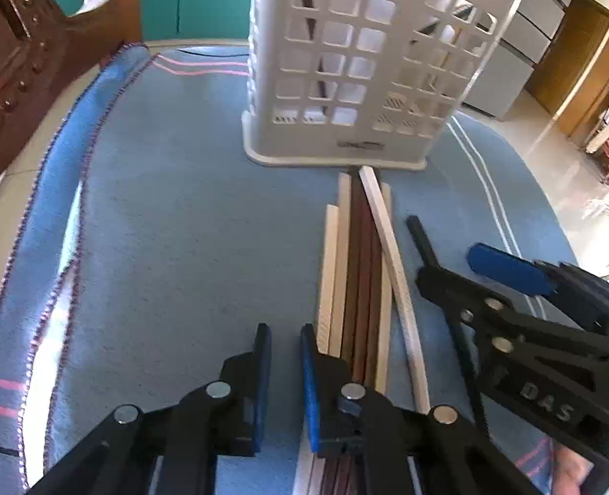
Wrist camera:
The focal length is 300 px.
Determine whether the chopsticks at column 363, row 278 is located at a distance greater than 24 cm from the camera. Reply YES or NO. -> NO
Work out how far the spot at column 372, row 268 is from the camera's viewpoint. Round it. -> I'd estimate 15 cm.
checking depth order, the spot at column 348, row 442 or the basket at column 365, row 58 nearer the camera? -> The spot at column 348, row 442 is closer to the camera.
